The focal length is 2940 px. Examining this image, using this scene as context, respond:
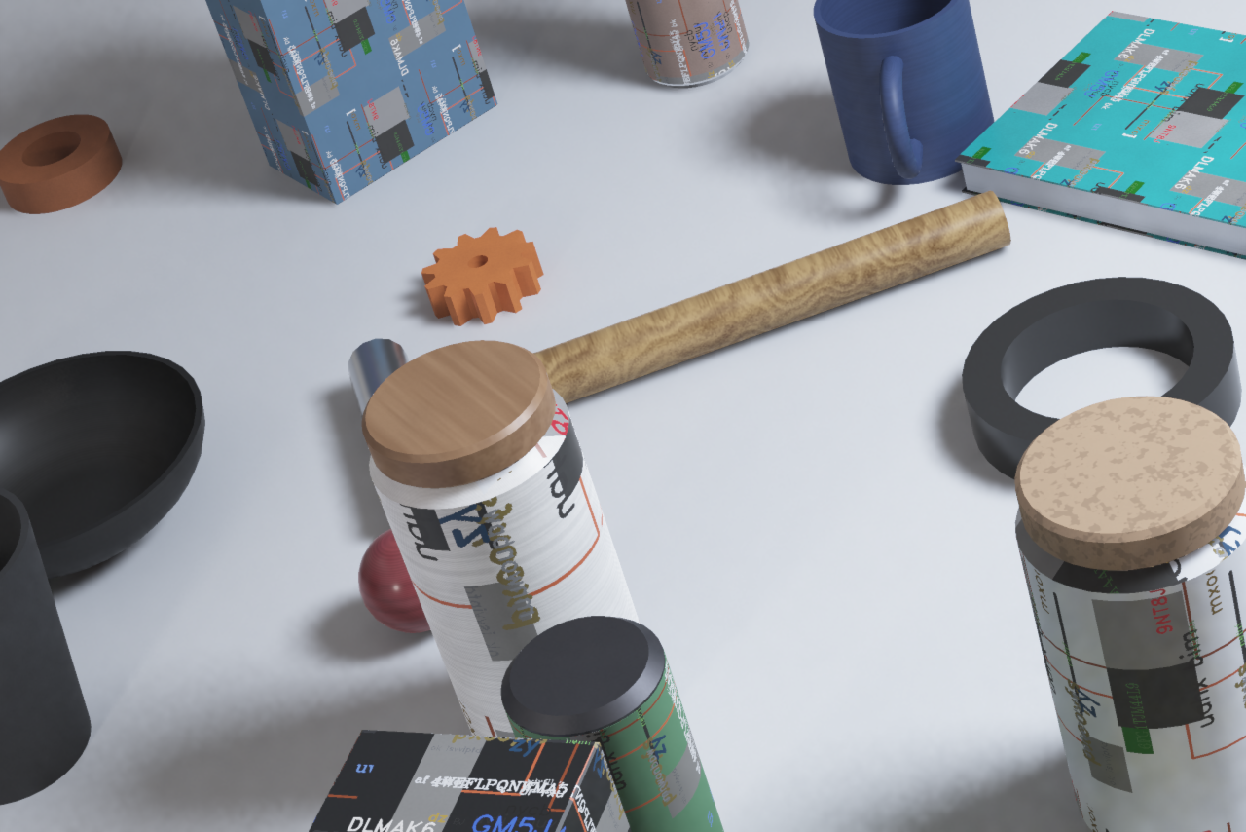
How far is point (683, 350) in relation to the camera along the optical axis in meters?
1.25

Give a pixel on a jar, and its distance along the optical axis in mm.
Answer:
[1142, 609], 893 mm

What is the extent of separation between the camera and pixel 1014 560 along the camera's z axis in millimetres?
1107

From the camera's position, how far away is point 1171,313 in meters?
1.16

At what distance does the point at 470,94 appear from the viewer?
4.801 feet

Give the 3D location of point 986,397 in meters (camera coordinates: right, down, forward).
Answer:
(0.142, -0.007, 1.150)

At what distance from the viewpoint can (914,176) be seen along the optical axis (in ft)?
4.24

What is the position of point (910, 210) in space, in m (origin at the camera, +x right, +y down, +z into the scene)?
(0.128, -0.091, 1.309)

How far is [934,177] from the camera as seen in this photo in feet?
4.34

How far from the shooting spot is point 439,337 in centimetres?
132.5

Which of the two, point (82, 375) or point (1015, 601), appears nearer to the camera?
point (1015, 601)

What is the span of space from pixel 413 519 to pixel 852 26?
0.43 m

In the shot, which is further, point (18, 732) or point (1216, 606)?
point (18, 732)

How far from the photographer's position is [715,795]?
1048 mm

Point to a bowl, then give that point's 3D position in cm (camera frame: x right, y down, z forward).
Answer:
(98, 450), at (-23.4, 1.5, 131.1)

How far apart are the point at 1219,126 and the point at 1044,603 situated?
16.30 inches

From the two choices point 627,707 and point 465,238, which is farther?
point 465,238

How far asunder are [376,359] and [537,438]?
0.29 meters

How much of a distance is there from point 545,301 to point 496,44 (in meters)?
0.25
